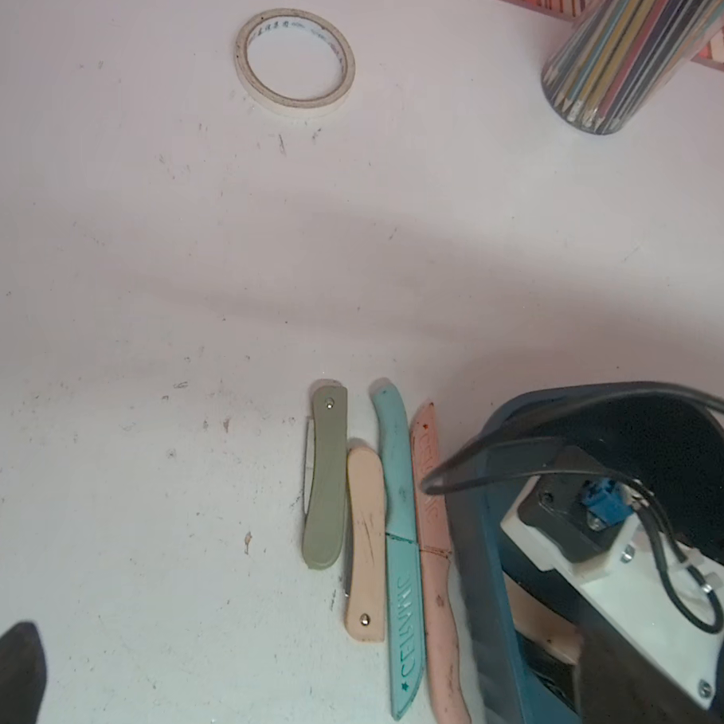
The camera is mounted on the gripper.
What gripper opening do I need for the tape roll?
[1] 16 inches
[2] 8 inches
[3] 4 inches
[3] 4 inches
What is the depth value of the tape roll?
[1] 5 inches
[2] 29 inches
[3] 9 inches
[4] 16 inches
[4] 16 inches
